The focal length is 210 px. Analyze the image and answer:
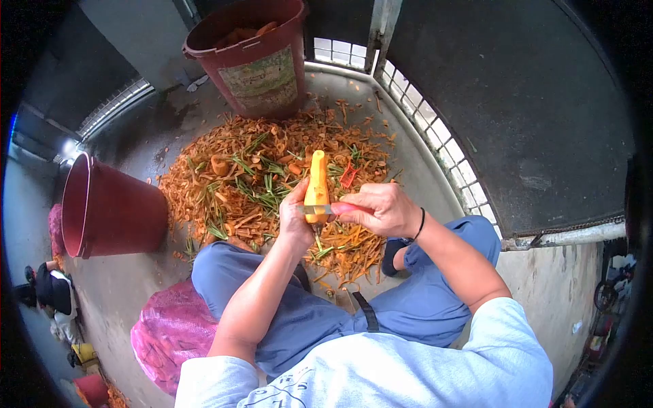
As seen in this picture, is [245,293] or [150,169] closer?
[245,293]

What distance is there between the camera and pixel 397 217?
30.6 centimetres

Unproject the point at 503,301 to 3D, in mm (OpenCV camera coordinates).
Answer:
(284, 149, 211)

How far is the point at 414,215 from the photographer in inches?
12.65

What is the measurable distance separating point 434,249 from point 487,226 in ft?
0.555

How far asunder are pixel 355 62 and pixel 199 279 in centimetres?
113.6

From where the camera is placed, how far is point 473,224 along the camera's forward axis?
349 mm

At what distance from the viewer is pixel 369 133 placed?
0.914 m

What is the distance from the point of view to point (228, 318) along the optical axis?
295 mm

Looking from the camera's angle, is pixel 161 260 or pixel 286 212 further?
pixel 161 260

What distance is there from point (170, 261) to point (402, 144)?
4.179ft

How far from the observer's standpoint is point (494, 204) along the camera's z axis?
23.22 inches

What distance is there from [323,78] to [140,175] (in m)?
1.235

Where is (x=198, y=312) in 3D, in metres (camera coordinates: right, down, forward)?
(-0.513, 0.430, 0.663)

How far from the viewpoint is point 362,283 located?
31.74 inches

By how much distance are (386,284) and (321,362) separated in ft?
2.113

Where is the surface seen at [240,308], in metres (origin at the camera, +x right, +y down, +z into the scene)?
(-0.141, 0.172, 0.307)

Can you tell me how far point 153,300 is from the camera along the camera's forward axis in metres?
0.660

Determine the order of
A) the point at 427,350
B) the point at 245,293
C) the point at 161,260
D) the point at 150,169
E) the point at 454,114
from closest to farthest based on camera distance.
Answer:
the point at 427,350
the point at 245,293
the point at 454,114
the point at 161,260
the point at 150,169

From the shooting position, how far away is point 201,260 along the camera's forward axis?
367 mm

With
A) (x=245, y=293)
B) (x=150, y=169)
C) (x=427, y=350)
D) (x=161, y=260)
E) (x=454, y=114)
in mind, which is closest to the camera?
(x=427, y=350)

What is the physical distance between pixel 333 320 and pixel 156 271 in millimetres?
981

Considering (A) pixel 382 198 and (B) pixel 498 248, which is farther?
(B) pixel 498 248
